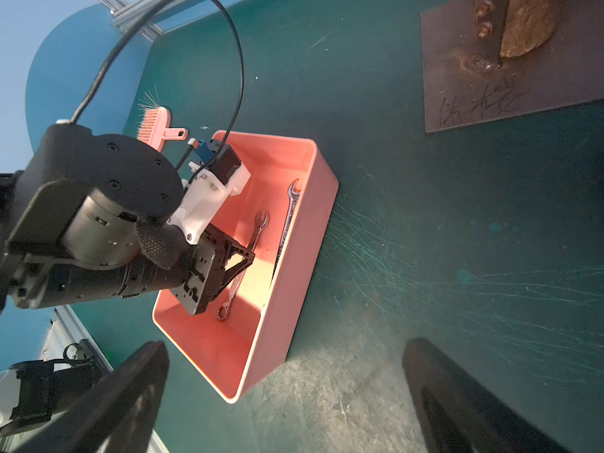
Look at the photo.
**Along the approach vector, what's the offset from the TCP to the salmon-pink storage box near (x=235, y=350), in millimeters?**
139 millimeters.

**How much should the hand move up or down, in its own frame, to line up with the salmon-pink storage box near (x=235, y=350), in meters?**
Down by 0.172 meters.

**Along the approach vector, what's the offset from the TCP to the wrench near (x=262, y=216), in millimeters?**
257 millimeters.

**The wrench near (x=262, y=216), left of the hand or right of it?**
Left.

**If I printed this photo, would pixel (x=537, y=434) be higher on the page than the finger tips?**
No.

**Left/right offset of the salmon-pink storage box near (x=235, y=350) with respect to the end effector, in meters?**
Left by 0.051 meters.

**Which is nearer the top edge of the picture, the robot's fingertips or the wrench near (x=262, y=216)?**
The wrench near (x=262, y=216).

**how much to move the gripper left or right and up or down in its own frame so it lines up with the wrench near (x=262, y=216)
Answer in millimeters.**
Left by 23 millimeters, down by 67 millimeters.

